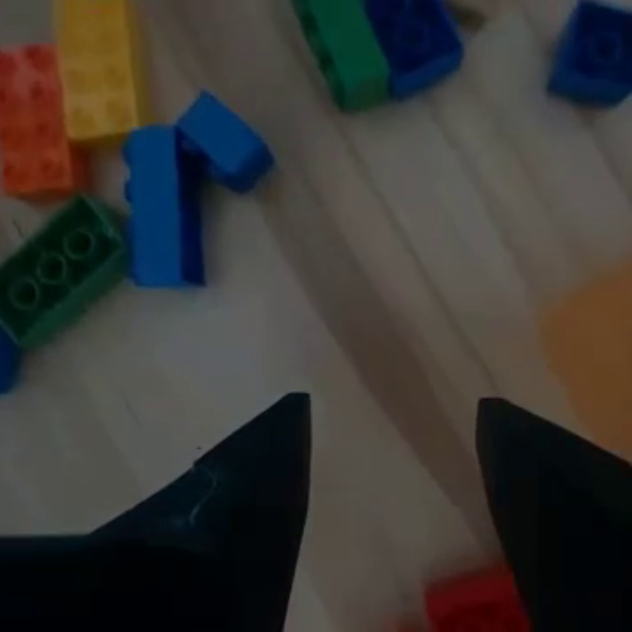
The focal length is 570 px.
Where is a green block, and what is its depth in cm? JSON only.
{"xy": [62, 271], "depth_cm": 24.8}
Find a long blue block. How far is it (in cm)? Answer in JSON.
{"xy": [232, 150], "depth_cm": 22.6}
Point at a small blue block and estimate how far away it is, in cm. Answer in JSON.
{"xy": [608, 34], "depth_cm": 22.8}
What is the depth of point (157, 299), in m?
0.260
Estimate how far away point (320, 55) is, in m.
0.237
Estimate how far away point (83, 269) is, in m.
0.247
